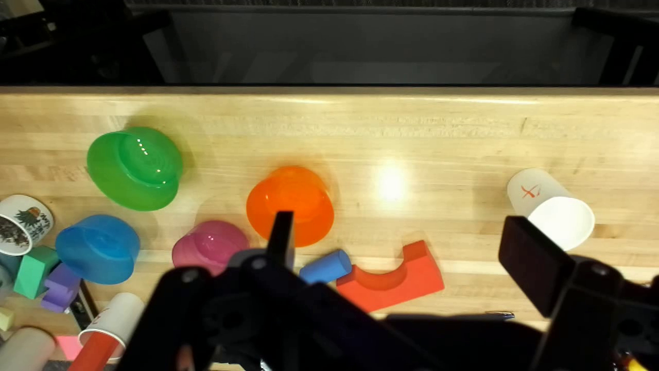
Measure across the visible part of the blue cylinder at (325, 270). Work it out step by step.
Actual span ≈ 3.8 cm
Edge pixels: (320, 258), (330, 281)
Span in pixels = √((330 − 320)² + (281 − 258)²) = 25 px
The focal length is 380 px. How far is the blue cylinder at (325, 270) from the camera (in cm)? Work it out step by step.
Distance from the camera = focal length × actual span ÷ span in pixels = 380 × 3.8 ÷ 25 = 57.8 cm
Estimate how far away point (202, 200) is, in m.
0.56
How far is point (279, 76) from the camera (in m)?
1.42
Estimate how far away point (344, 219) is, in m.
0.56
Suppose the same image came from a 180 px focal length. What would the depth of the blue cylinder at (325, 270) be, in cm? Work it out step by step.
Distance from the camera = focal length × actual span ÷ span in pixels = 180 × 3.8 ÷ 25 = 27.4 cm
